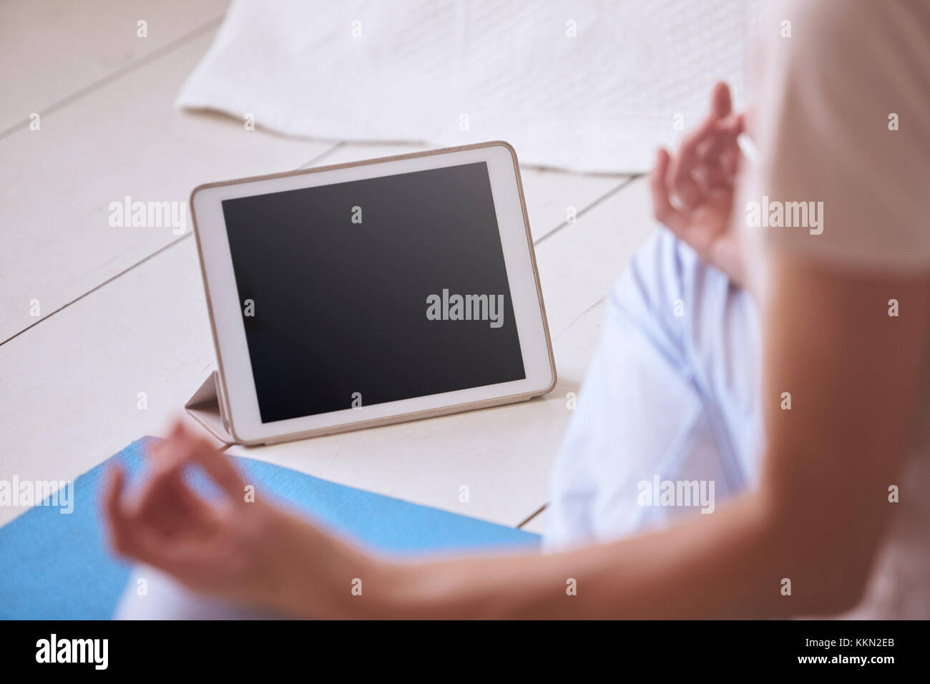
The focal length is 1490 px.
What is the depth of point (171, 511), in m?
0.635
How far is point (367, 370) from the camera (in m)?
0.981
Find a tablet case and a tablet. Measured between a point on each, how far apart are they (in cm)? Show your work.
Tablet case: at (212, 386), depth ≈ 100.5 cm
Tablet: at (372, 293), depth ≈ 98.8 cm
Gap across the image ≈ 12.5 cm
Depth gap = 100.5 - 98.8 = 1.7 cm
Distance = √(gap across the image² + depth gap²) = √(12.5² + 1.7²) = 12.6 cm
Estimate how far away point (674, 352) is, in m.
0.778
